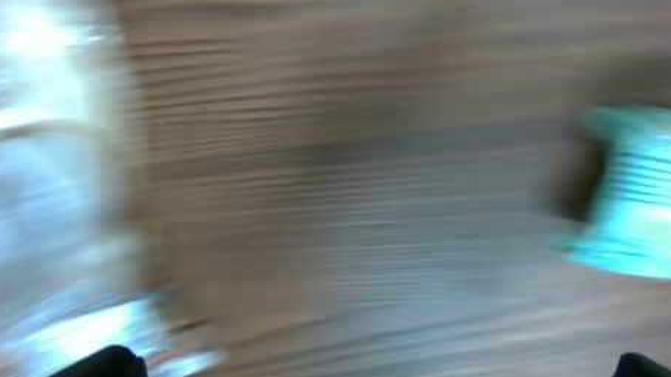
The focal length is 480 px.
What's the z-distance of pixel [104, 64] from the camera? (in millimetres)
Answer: It's 230 millimetres away.
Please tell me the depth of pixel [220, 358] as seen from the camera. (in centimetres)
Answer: About 29.6 centimetres.
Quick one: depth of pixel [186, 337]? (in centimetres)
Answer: Depth: 27.2 centimetres.
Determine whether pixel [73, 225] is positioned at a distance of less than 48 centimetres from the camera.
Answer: yes
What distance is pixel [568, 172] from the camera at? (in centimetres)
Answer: Looks like 20.4 centimetres.
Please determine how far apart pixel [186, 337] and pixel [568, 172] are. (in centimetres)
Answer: Close to 21.7 centimetres.
